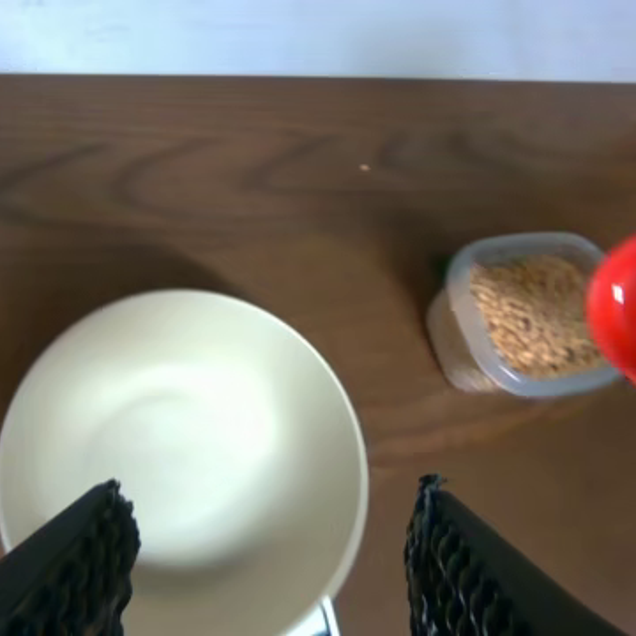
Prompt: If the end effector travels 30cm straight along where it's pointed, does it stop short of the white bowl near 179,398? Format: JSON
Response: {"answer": false}

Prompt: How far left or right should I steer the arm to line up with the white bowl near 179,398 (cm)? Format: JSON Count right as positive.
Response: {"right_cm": -5.5}

